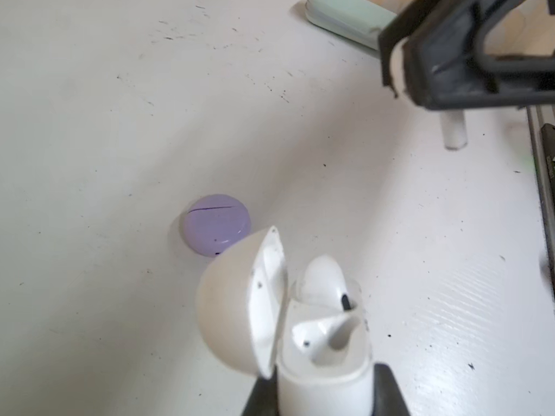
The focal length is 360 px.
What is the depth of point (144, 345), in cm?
22.9
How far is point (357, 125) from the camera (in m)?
0.43
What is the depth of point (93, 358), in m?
0.22
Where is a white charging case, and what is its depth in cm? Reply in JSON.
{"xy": [314, 342], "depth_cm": 7.9}
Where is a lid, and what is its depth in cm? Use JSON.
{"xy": [242, 285], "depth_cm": 8.3}
